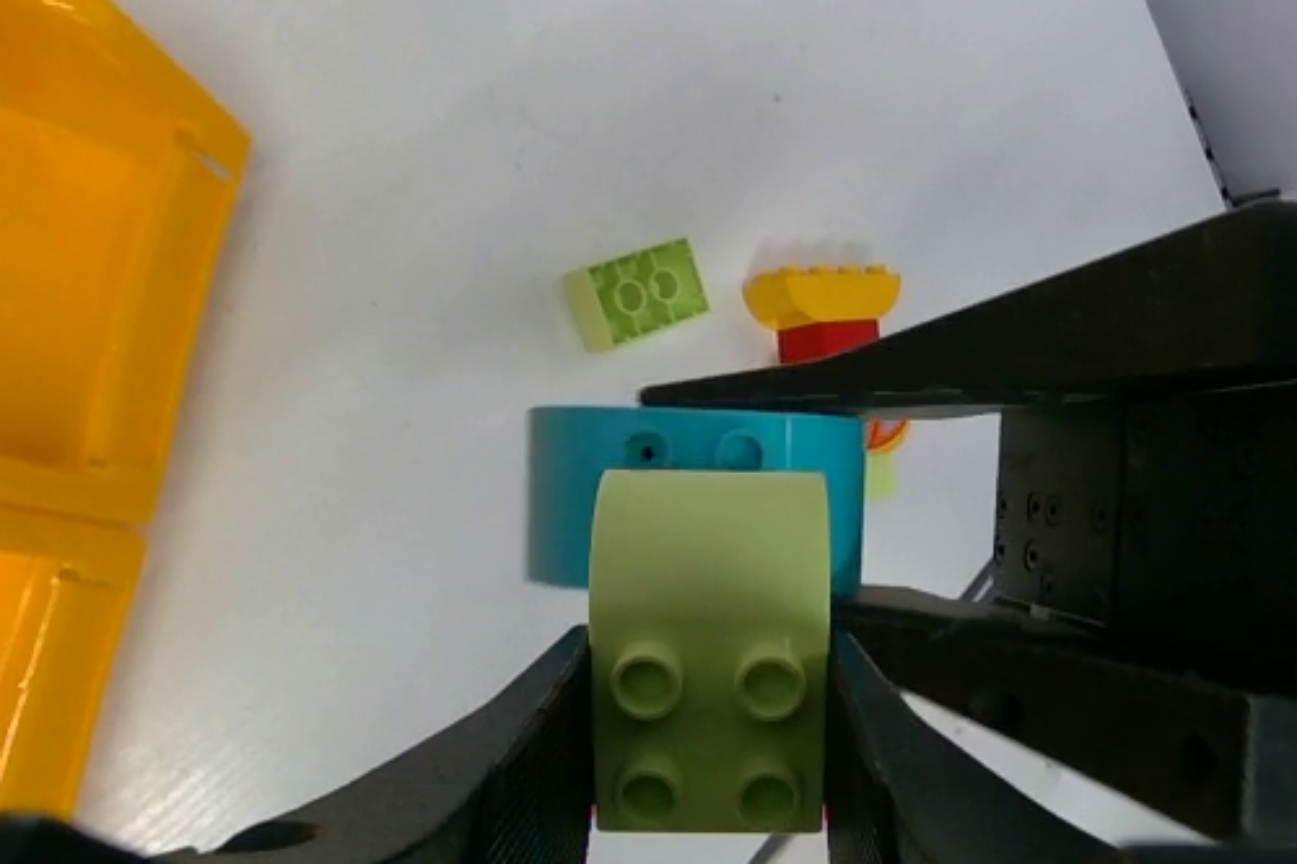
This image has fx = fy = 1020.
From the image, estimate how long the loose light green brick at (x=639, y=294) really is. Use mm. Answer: In the real world, the longest dimension of the loose light green brick at (x=639, y=294) is about 52mm.
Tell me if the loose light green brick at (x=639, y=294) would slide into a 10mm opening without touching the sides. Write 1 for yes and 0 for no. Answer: 0
